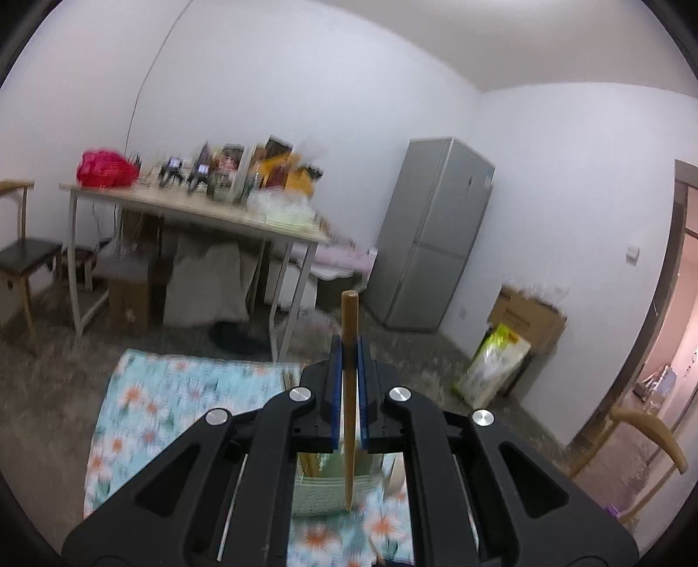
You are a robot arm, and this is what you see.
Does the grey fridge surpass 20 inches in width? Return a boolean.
True
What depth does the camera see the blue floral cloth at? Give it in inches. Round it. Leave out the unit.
13
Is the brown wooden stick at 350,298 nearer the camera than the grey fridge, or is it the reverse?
brown wooden stick
